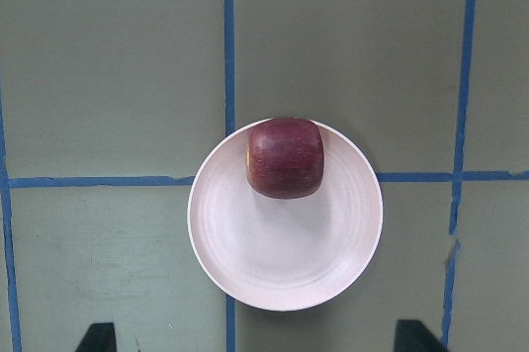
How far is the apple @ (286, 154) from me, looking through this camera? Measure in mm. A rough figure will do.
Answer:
406
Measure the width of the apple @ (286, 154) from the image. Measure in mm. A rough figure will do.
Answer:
69
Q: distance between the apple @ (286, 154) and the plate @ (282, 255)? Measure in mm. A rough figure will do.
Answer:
130
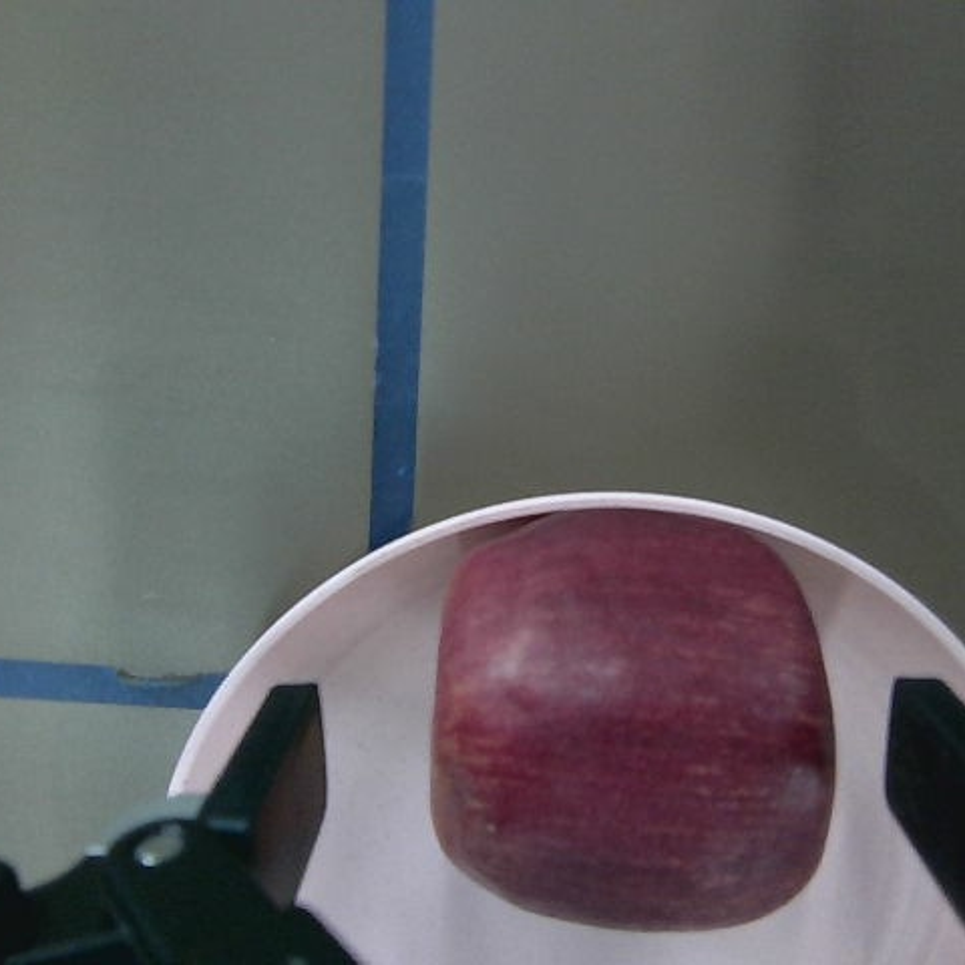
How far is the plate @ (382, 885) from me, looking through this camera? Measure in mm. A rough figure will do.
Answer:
227
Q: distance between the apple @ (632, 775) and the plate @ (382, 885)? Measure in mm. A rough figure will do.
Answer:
113
